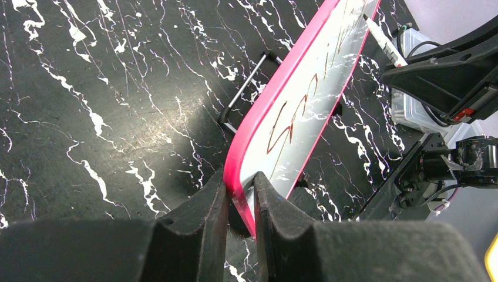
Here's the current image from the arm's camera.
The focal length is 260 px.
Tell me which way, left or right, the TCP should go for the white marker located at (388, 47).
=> right
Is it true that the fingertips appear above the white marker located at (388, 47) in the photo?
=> no
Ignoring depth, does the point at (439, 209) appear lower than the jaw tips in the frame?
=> yes
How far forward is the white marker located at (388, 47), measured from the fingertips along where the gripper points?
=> 7 in
